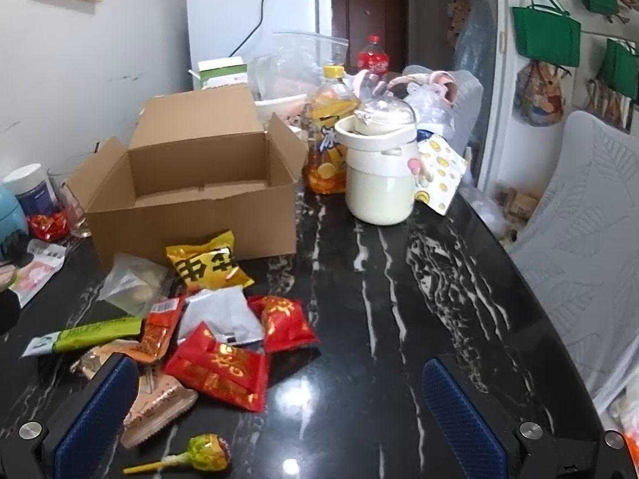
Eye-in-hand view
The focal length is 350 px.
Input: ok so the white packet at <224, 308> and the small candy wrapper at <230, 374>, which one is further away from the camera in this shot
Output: white packet
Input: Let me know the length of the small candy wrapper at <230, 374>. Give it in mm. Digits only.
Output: 74
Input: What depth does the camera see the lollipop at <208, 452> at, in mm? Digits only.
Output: 185
